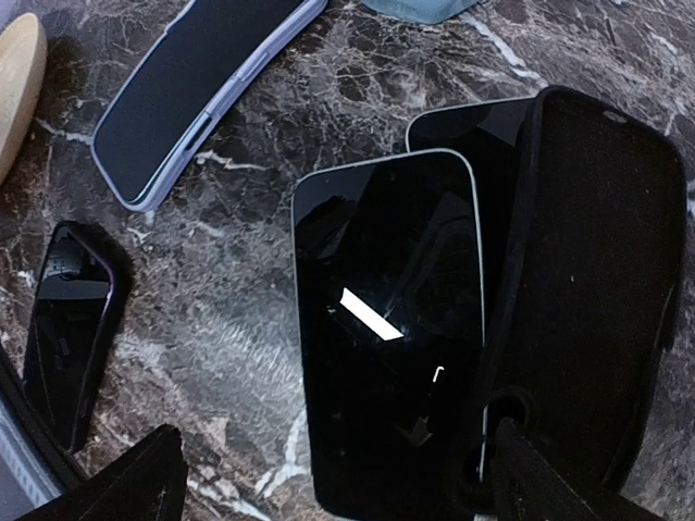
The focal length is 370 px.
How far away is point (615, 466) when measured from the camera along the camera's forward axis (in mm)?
100

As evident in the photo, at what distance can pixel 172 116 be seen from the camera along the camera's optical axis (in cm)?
16.0

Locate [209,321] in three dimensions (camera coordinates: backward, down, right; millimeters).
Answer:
(-164, 28, -64)

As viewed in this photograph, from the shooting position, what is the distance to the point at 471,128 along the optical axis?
0.130 m

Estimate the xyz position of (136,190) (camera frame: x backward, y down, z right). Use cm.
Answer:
(-16.2, -3.5, -10.4)

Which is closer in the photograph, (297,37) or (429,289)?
(429,289)

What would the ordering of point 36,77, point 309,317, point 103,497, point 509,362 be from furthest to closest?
1. point 36,77
2. point 309,317
3. point 509,362
4. point 103,497

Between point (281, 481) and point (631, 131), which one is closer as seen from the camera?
point (631, 131)

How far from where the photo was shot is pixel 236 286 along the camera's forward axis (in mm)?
160

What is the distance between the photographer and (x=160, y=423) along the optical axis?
0.558 feet

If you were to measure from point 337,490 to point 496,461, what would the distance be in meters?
0.076

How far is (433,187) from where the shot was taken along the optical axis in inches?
4.74

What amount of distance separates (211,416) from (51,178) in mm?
204

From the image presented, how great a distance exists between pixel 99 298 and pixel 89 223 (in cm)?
5.4

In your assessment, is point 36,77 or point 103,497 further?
point 36,77

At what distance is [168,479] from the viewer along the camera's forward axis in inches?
3.01

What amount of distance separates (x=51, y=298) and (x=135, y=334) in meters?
0.074

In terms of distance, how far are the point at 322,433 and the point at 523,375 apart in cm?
8.0

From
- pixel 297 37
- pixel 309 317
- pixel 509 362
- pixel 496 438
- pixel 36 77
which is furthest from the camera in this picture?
pixel 36 77

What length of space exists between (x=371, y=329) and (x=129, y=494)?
0.092 meters

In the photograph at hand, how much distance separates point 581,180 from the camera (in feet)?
0.364

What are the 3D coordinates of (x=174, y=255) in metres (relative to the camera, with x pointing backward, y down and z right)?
(-0.170, -0.003, -0.085)

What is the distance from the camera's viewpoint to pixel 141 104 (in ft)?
0.550
